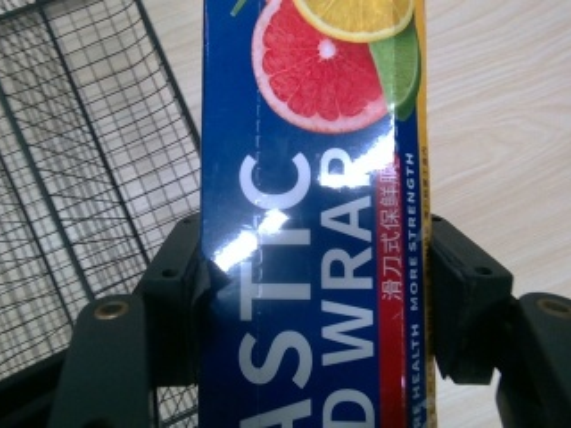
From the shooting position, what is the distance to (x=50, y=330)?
11.53 inches

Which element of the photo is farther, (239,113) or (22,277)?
(22,277)

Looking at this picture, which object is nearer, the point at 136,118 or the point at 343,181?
the point at 343,181

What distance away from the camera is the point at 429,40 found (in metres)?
0.338

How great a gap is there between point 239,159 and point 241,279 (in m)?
0.021

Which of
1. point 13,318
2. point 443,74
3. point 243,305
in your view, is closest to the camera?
point 243,305

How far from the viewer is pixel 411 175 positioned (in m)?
0.070

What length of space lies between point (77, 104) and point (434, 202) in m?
0.305

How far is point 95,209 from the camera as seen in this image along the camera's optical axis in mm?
298

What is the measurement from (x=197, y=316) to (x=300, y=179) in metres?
0.030

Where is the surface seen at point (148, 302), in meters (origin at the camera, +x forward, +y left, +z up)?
(0.063, 0.023, -0.015)

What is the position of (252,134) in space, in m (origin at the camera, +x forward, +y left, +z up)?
(0.069, 0.006, 0.014)

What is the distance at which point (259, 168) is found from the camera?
0.068 m

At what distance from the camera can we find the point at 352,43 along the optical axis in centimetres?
7.1

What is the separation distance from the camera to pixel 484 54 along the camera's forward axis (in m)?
0.345

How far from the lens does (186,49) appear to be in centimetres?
30.7

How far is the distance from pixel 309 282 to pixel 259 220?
1.4 cm

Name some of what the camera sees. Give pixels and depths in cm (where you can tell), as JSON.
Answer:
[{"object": "box", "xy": [311, 222], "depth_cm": 6.8}, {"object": "basket mesh", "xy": [24, 179]}]
